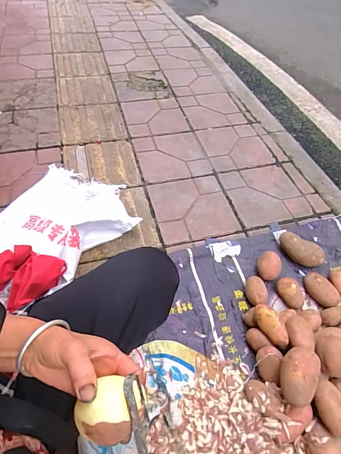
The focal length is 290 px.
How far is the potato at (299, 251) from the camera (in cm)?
97.5
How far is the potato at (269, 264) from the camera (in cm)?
93.7
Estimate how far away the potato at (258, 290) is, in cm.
89.1
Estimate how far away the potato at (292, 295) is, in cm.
88.8
